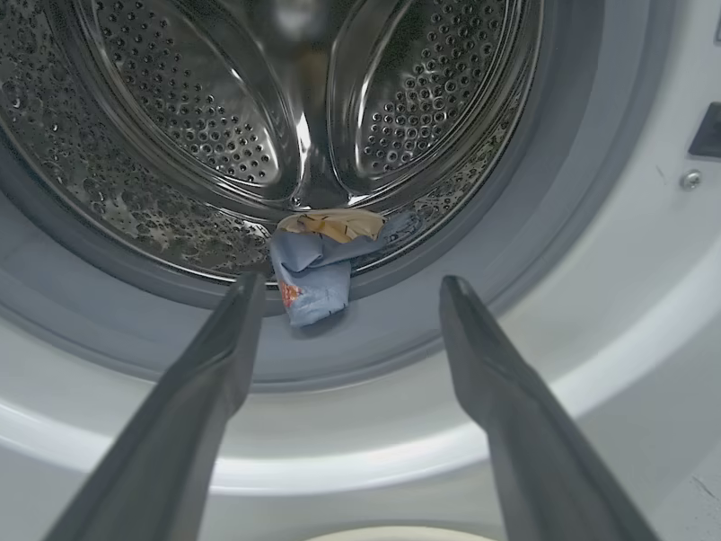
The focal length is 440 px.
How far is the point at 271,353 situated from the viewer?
260 mm

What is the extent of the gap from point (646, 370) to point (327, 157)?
42.6 centimetres

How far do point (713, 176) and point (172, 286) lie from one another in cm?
28.6

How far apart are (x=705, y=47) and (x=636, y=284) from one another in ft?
0.367

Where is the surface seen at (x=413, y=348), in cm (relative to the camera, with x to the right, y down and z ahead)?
(2.9, 4.2, 24.1)

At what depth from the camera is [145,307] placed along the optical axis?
26.2cm

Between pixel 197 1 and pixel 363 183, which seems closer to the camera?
pixel 197 1

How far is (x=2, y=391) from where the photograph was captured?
0.256m

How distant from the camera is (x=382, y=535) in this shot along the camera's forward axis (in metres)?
0.306

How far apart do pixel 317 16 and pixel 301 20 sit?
0.058ft

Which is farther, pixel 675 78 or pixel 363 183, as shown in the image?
pixel 363 183

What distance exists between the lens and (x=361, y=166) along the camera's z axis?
562 mm

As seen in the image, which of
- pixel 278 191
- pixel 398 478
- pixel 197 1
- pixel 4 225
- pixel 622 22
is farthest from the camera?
pixel 278 191

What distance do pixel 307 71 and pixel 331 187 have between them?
15.2 centimetres

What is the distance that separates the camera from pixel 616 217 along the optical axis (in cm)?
19.5

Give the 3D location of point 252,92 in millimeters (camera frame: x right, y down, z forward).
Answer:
(-124, -205, 496)

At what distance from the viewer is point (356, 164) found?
559 millimetres

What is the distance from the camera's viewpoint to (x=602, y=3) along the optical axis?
13.9 centimetres

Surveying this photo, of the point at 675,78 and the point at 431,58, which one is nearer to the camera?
the point at 675,78

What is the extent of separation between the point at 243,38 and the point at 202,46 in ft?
0.155

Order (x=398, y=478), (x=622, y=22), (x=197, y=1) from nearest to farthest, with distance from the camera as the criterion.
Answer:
1. (x=622, y=22)
2. (x=398, y=478)
3. (x=197, y=1)

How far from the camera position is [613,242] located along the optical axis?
203 millimetres

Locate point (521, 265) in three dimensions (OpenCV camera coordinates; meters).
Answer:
(0.075, -0.002, 0.206)
